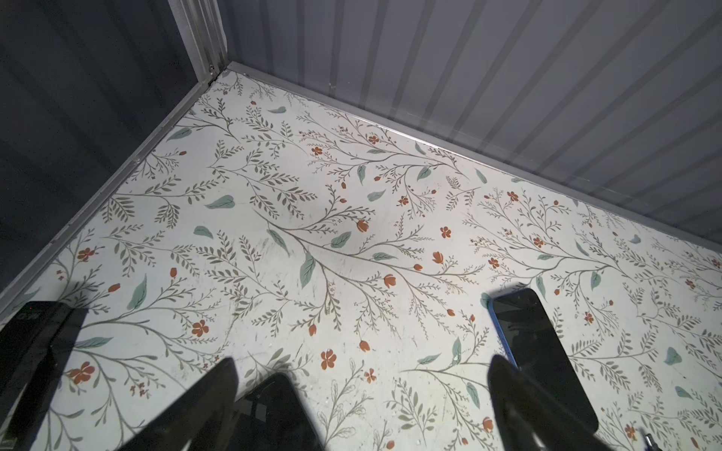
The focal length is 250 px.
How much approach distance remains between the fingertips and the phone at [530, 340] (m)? 0.143 meters.
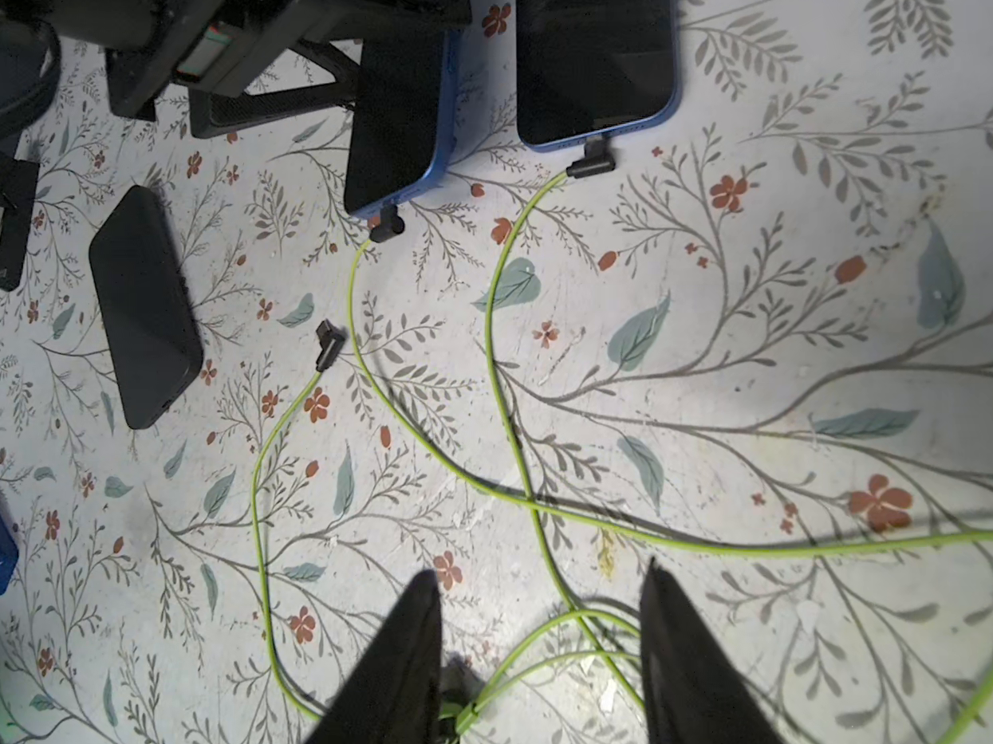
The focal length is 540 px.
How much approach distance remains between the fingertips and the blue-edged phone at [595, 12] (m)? 0.191 meters.
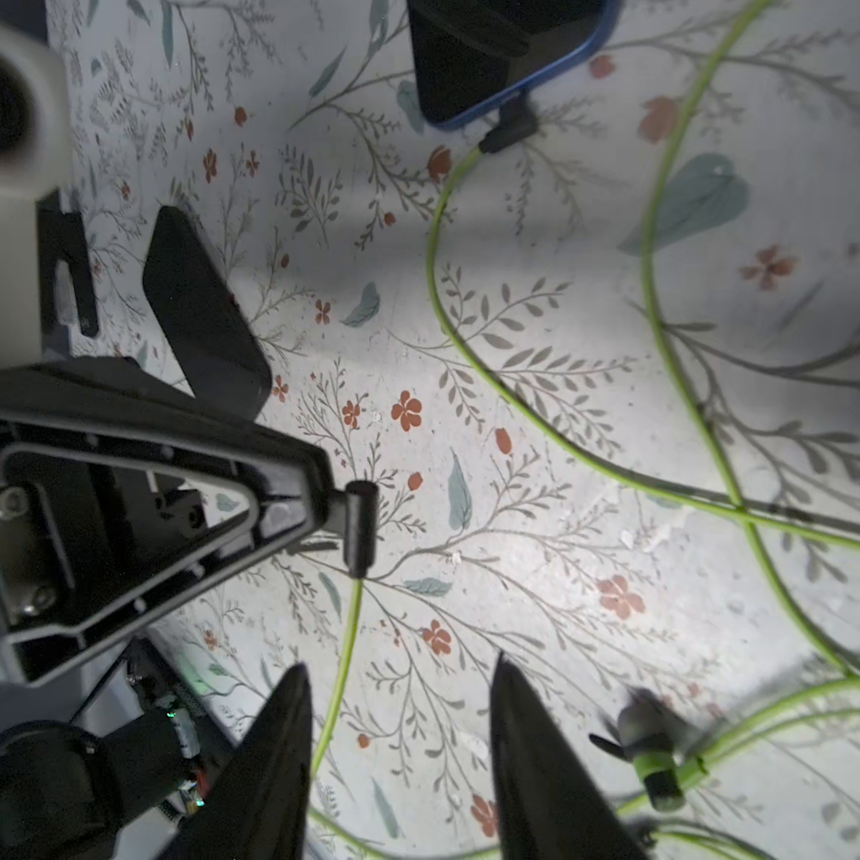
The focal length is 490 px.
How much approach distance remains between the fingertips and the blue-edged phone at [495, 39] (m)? 0.132 meters.
